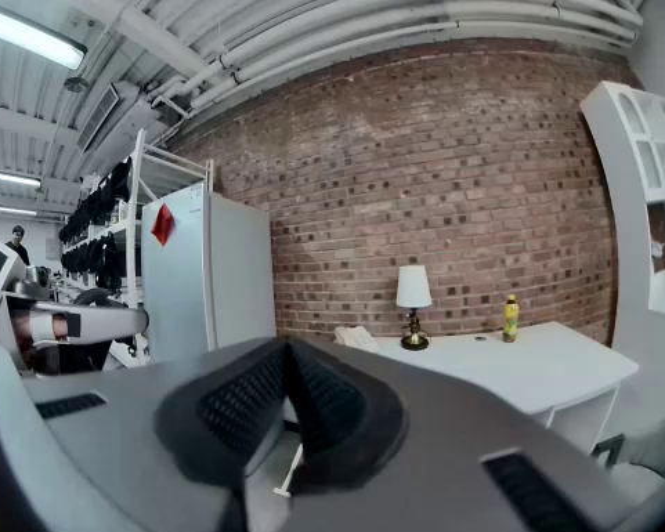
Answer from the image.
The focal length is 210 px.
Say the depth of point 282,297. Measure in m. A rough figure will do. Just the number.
1.3
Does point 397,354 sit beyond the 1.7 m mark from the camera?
No.
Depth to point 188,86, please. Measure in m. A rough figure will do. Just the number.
0.9
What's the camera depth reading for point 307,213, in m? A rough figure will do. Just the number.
1.2
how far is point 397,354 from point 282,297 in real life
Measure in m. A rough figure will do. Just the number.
0.7
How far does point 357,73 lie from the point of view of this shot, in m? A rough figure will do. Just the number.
1.1
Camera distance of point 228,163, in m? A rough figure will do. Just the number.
1.3
